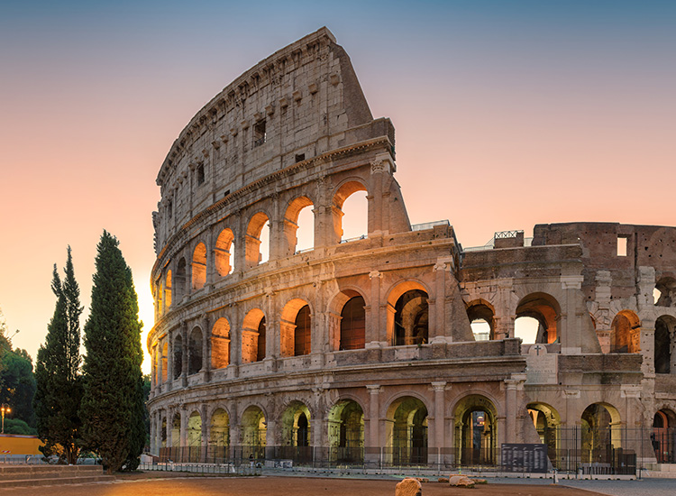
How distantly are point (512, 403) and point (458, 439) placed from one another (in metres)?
4.10

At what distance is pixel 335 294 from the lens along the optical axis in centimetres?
2812

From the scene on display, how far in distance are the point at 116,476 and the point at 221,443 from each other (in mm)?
11318

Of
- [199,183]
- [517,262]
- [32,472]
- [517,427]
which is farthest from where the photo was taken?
[199,183]

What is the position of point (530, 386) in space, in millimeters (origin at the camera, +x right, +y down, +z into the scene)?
(7713, 5545, 27203)

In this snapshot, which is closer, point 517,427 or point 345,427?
point 517,427

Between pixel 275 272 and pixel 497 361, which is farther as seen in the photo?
pixel 275 272

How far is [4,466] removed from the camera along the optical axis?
1875 centimetres

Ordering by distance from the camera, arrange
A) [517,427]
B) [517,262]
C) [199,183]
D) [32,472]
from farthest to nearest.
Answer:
[199,183] → [517,262] → [517,427] → [32,472]

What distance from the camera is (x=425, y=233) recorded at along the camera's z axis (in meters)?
26.4

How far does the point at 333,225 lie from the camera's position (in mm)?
29312

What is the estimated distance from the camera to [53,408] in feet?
74.7

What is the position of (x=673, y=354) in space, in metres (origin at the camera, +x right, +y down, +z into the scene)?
(16.29, 5.18, 32.94)

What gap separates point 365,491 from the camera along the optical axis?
645 inches

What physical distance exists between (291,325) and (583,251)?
14150mm

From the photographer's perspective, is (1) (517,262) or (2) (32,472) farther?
(1) (517,262)

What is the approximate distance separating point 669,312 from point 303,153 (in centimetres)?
1882

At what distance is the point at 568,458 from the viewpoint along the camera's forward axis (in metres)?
23.4

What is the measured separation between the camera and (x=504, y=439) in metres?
23.9

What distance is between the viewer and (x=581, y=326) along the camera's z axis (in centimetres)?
2730

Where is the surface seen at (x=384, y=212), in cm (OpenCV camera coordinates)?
(190, -145, 2773)

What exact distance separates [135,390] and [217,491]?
7.59 meters

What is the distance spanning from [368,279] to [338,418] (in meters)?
5.86
